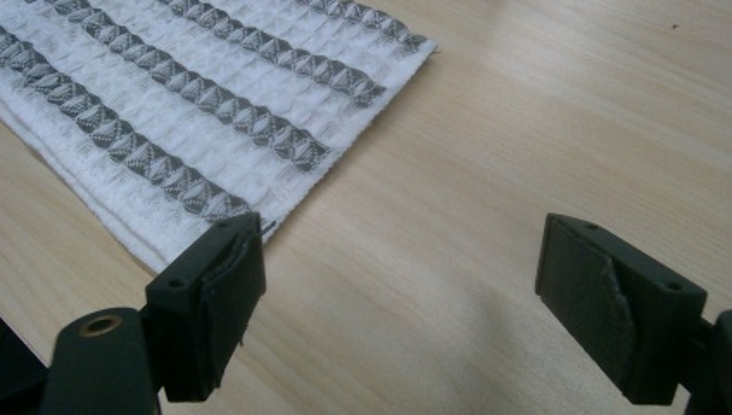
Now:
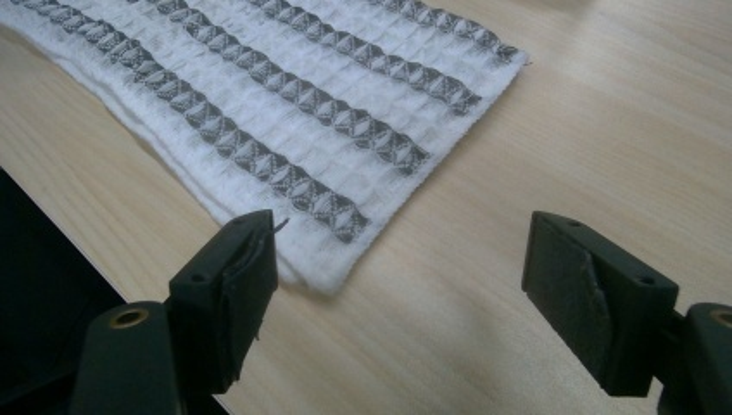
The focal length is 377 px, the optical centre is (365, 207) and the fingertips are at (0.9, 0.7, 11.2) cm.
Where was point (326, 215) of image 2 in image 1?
[220, 217]
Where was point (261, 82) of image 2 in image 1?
[163, 82]
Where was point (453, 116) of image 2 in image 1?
[355, 109]
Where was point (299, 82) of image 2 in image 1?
[201, 80]
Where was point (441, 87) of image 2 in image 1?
[344, 79]
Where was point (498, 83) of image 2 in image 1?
[403, 73]
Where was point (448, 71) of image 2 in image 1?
[352, 63]
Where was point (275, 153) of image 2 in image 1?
[170, 155]
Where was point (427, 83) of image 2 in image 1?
[332, 76]
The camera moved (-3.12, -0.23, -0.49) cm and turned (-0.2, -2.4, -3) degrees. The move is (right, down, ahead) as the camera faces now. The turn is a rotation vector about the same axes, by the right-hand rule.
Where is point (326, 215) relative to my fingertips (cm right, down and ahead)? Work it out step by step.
Same point in image 1: (220, 217)
Lens distortion: small
Corrected for the turn = (220, 217) rotated by (0.2, 2.4, 3) degrees = (238, 208)
Disparity in x = 238 - 326 = -88 px
Pixels from centre = 238 - 365 = -127 px
Depth = (focal length · move right - pixels from centre · move ahead) / disparity = (377 · (-3.12) - (-127) · (-0.49)) / (-88) = (-1176.24 - 62.23) / (-88) = -1238.47 / (-88) = 14.1 cm
Right of the camera = (x - centre x) · depth / focal length = (326 - 365) · 14.1 / 377 = -1.5 cm
Down from the camera = (y - centre y) · depth / focal length = (215 - 207) · 14.1 / 377 = 0.3 cm
From the fingertips = (right, down, depth) - fingertips = (-1.5, 0.3, 14.1) - (0.9, 0.7, 11.2) = (-2.4, -0.4, 2.9) cm
If I closed now, would that point be between the fingertips? no
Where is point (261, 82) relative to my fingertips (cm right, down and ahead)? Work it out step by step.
Same point in image 1: (163, 82)
Lens distortion: small
Corrected for the turn = (163, 82) rotated by (0.2, 2.4, 3) degrees = (189, 73)
Disparity in x = 189 - 261 = -72 px
Pixels from centre = 189 - 365 = -176 px
Depth = (focal length · move right - pixels from centre · move ahead) / disparity = (377 · (-3.12) - (-176) · (-0.49)) / (-72) = (-1176.24 - 86.24) / (-72) = -1262.48 / (-72) = 17.5 cm
Right of the camera = (x - centre x) · depth / focal length = (261 - 365) · 17.5 / 377 = -4.8 cm
Down from the camera = (y - centre y) · depth / focal length = (82 - 207) · 17.5 / 377 = -5.8 cm
From the fingertips = (right, down, depth) - fingertips = (-4.8, -5.8, 17.5) - (0.9, 0.7, 11.2) = (-5.7, -6.5, 6.3) cm
If I closed now, would that point be between the fingertips? no
